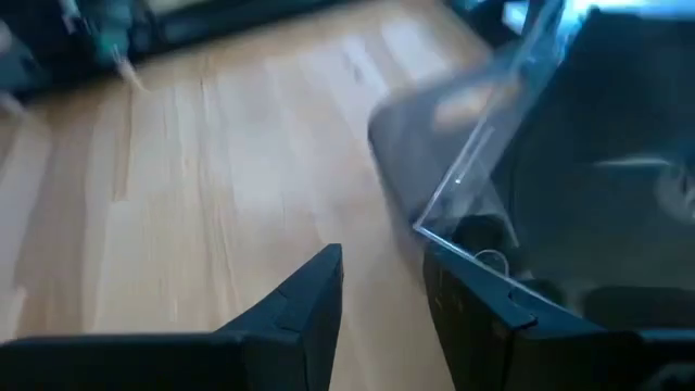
From the viewpoint of this photo, the surface at <122, 366> is 0.036m away.
From the viewpoint of this photo, the surface at <110, 167> is 0.269m away.
Relative to the camera, the surface at <154, 286> sits at a depth of 0.206m.
